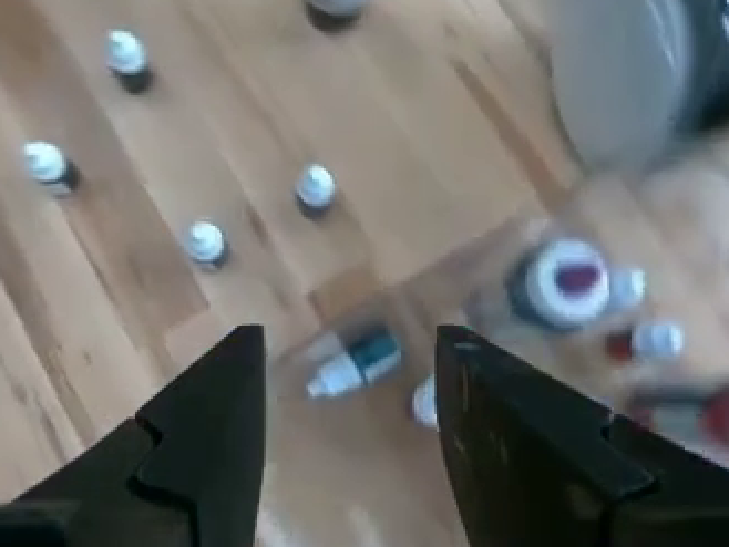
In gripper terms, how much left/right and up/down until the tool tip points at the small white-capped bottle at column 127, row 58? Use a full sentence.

Pointing the fingers straight at the small white-capped bottle at column 127, row 58 calls for a shift of 9.1cm left and 1.1cm up.

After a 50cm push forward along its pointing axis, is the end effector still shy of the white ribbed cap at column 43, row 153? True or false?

False

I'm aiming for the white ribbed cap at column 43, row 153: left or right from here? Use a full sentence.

In this image, the white ribbed cap at column 43, row 153 sits on the gripper's left.

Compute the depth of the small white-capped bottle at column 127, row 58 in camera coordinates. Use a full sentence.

From where the picture was taken, the small white-capped bottle at column 127, row 58 is about 35.7cm away.

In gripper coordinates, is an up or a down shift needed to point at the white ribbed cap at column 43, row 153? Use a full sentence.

In the end effector's frame, pointing straight at the white ribbed cap at column 43, row 153 requires the gripper to move down.

